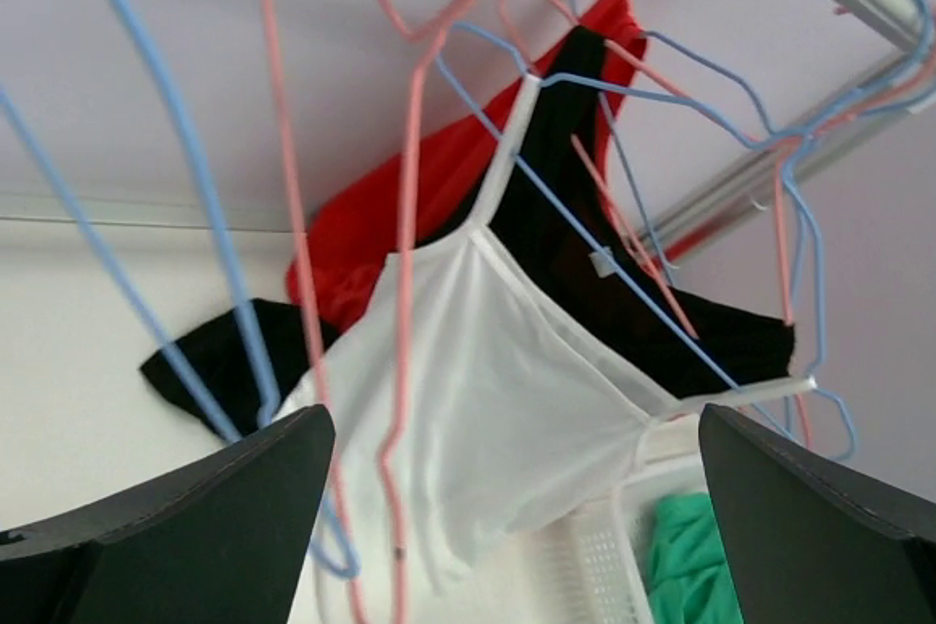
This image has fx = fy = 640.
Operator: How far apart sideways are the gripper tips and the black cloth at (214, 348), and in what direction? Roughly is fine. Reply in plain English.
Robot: Estimate: 25 cm to the left.
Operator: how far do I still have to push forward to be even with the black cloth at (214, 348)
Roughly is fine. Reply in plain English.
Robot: Looks like 24 cm.
